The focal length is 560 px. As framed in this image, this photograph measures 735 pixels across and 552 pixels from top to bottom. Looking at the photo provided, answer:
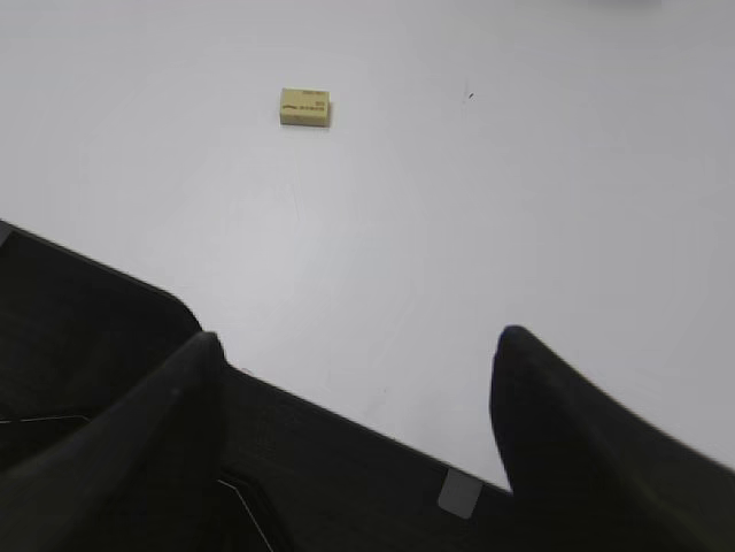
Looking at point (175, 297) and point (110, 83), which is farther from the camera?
point (110, 83)

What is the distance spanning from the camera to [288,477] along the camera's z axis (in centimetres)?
95.8

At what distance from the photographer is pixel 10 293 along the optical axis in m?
1.037

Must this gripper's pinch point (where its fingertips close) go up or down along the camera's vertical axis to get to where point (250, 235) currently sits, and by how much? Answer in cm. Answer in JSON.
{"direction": "up", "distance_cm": 3.7}

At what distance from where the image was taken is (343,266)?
0.337 meters

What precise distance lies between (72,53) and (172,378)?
37.1 centimetres

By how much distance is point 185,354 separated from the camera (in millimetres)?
104

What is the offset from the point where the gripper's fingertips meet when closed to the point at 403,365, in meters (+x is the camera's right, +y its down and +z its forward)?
(0.020, 0.036, 0.195)

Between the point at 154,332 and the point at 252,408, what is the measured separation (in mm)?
226

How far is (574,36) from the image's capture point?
0.416m

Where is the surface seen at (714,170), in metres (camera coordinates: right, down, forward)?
(0.229, -0.056, 0.377)

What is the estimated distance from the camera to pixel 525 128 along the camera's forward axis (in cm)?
38.3

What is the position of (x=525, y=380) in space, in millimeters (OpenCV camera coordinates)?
(28, 22, 101)

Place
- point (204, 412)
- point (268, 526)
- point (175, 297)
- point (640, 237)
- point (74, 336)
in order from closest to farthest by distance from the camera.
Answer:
point (204, 412) < point (175, 297) < point (640, 237) < point (268, 526) < point (74, 336)

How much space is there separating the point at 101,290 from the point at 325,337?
868mm

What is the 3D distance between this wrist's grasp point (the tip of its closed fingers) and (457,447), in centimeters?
20.2

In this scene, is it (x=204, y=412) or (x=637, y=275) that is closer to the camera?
(x=204, y=412)

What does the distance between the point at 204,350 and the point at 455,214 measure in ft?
0.871

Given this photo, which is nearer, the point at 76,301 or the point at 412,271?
the point at 412,271

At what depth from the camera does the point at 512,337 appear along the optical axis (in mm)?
113

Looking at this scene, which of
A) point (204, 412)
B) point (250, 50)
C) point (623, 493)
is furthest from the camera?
point (250, 50)

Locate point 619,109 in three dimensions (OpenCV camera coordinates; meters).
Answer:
(0.173, -0.100, 0.392)

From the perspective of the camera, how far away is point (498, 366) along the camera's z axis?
0.117 meters

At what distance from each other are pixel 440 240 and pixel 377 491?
735 mm

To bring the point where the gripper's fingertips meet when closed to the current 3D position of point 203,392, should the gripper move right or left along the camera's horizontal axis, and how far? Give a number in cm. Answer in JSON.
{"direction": "left", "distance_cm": 2.9}

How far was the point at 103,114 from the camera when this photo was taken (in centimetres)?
36.8

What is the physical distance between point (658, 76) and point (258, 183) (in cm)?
29.3
